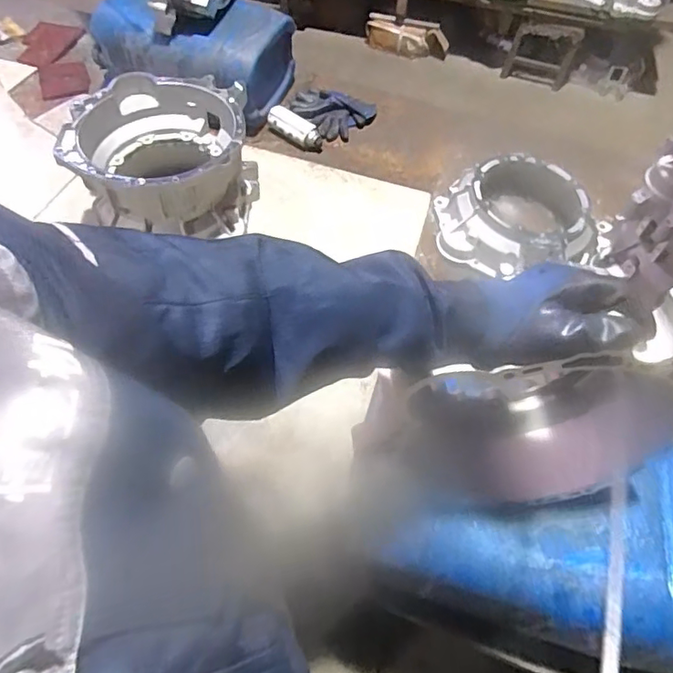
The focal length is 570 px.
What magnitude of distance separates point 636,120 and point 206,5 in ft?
6.03

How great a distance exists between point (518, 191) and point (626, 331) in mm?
925

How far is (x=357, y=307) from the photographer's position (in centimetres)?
40.4

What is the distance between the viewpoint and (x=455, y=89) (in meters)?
2.21

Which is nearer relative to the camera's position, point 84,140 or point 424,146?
point 84,140

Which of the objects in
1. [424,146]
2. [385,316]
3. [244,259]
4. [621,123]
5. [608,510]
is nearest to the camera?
[244,259]

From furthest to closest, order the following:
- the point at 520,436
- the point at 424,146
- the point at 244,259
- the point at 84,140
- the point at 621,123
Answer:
the point at 621,123 > the point at 424,146 > the point at 84,140 > the point at 520,436 > the point at 244,259

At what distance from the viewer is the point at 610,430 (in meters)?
0.70

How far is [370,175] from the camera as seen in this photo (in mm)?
1333

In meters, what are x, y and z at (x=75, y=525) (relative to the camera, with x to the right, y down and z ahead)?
(-0.089, 0.061, 0.211)

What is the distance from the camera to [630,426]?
68.4 centimetres

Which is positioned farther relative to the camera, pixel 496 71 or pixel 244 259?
pixel 496 71

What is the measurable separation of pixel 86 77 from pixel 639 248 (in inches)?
55.36

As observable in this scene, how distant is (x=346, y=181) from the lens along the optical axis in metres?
1.30

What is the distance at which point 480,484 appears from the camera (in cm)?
76.3

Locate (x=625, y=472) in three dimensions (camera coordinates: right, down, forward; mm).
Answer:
(322, 142, 673)

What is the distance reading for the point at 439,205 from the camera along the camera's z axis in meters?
1.23

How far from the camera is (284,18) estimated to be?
126.9cm

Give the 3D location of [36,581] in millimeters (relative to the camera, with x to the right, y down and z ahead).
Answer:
(-92, 72, 194)

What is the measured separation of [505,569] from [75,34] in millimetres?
1714

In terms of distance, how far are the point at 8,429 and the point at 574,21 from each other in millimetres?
2353

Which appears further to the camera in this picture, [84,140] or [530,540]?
[84,140]

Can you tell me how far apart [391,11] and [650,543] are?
6.920 ft
